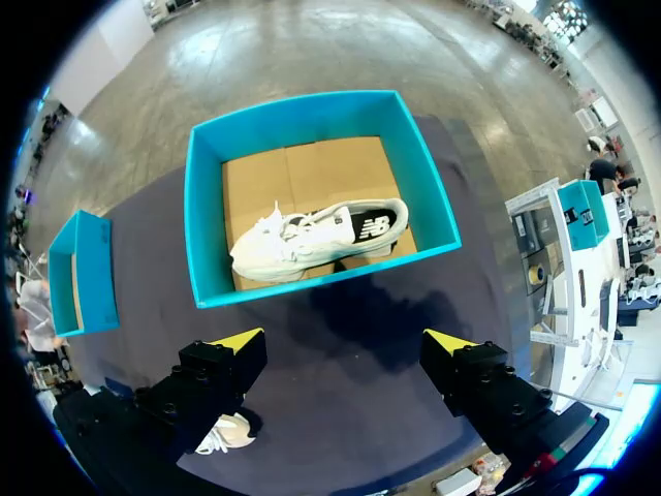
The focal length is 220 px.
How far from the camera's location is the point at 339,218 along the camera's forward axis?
29.3cm

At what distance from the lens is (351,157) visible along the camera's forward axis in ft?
1.39

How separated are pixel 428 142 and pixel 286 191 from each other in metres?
0.36

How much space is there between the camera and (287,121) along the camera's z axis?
332mm

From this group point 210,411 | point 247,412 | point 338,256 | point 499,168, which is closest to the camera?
point 210,411

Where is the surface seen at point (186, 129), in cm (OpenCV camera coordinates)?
(-128.0, -100.3, 118.8)

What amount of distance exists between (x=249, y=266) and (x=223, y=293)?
0.07 meters

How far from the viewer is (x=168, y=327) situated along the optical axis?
13.18 inches

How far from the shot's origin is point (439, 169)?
450 mm

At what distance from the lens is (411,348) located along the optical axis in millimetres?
389

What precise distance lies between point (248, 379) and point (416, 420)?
1.558 feet

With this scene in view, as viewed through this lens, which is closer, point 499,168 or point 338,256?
point 338,256

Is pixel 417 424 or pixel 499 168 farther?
pixel 499 168

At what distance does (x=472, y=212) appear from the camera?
1.461 feet

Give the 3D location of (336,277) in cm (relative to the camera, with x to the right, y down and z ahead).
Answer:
(-1.0, 2.7, 25.4)

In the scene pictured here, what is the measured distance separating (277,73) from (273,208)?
5.972ft

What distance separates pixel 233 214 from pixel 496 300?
2.011ft

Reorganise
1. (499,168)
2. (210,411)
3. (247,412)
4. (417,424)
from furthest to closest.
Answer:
1. (499,168)
2. (417,424)
3. (247,412)
4. (210,411)

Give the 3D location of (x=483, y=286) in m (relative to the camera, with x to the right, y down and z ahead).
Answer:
(0.320, 0.075, 0.425)

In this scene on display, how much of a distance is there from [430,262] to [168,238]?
1.840 ft

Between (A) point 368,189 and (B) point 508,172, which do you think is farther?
(B) point 508,172

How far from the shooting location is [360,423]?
0.36m

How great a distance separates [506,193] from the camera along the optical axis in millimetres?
1420
